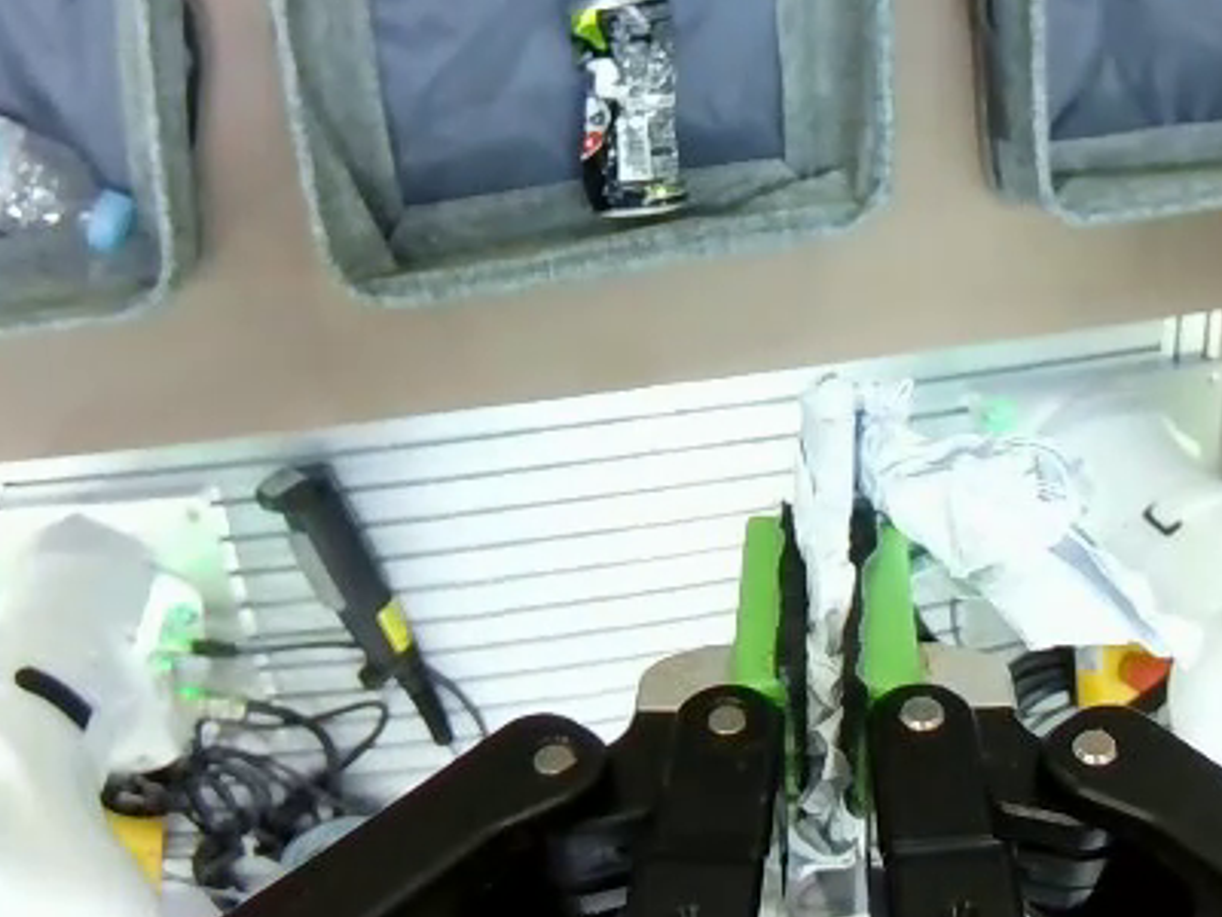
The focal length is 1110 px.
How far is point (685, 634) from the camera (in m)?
0.875
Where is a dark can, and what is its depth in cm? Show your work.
Position in the image: (621, 32)
Edges: (583, 108), (672, 101)
Apparent span = sqrt((672 - 583)^2 + (108 - 101)^2) = 89 px
True span ≈ 4.6 cm
Depth = focal length * true span / apparent span = 1110 * 4.6 / 89 = 57.4 cm
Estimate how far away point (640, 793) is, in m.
0.104
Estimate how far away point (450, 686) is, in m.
0.837
